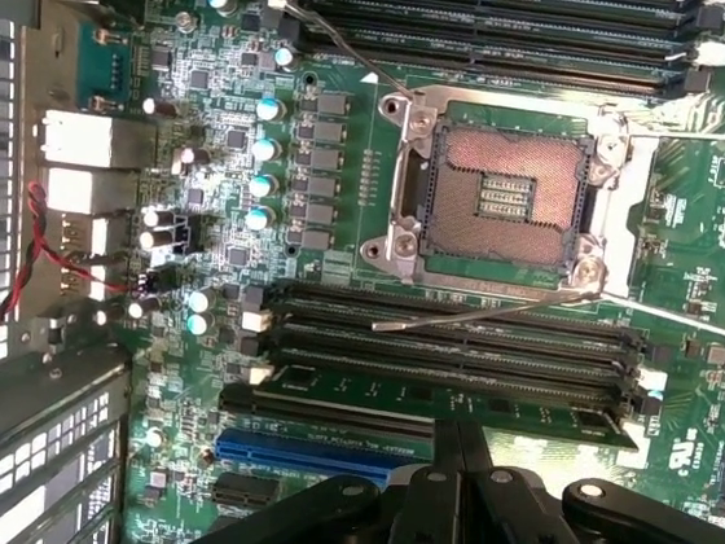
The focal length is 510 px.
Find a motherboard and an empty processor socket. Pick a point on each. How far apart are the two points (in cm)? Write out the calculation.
Motherboard: pixel (196, 181), depth ≈ 20.2 cm
Empty processor socket: pixel (499, 188), depth ≈ 19.6 cm
Gap in the image plane ≈ 11.9 cm
Depth gap = 20.2 − 19.6 = 0.6 cm
Total distance = √(gap in the image plane² + depth gap²) = √(11.9² + 0.6²) = 11.9 cm
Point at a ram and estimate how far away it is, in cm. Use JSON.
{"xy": [440, 400], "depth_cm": 19.2}
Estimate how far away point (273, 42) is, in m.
0.194
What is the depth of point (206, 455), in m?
0.215
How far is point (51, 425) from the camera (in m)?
0.171
